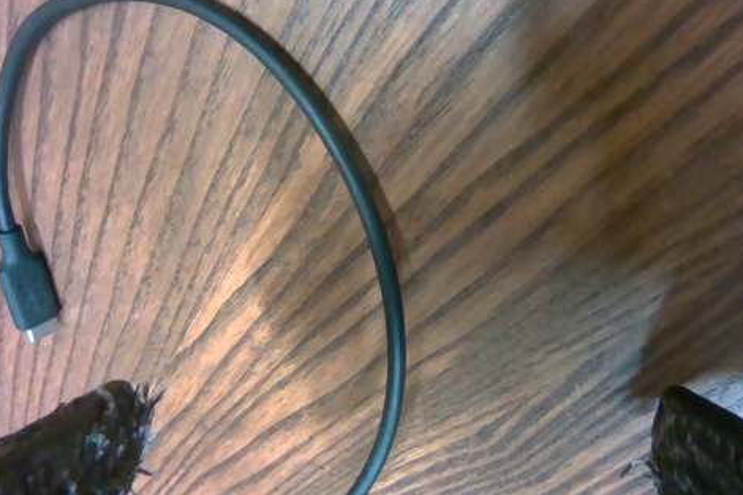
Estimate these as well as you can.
the plug fingertip range - 13.3 cm.
